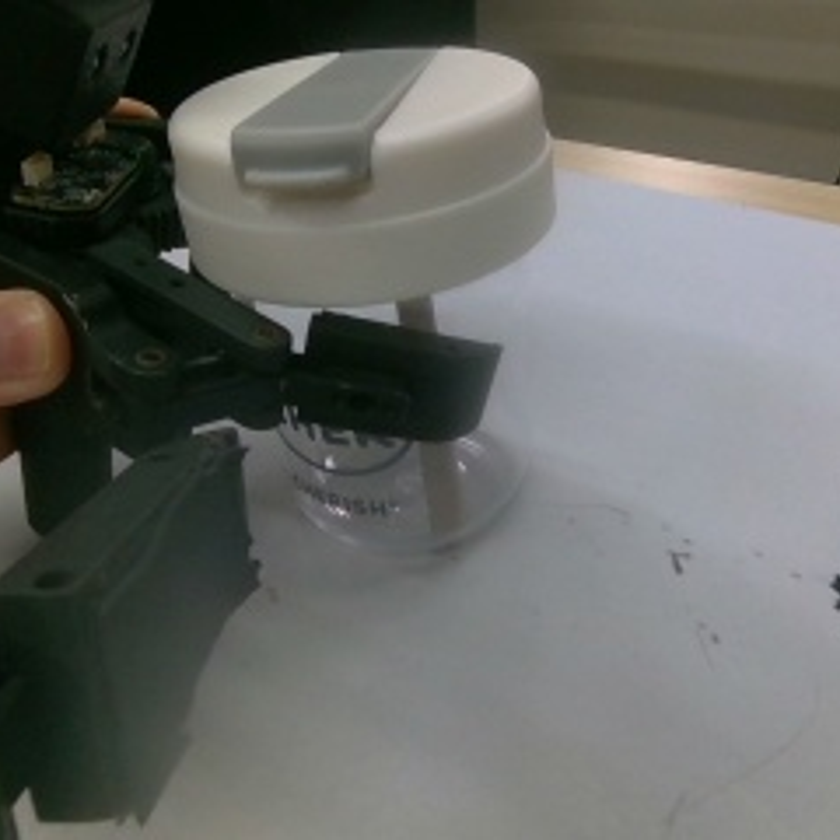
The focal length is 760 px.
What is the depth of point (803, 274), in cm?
31.3
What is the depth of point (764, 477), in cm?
22.1
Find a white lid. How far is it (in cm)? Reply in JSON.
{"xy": [313, 236], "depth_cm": 13.6}
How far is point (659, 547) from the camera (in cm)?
20.4
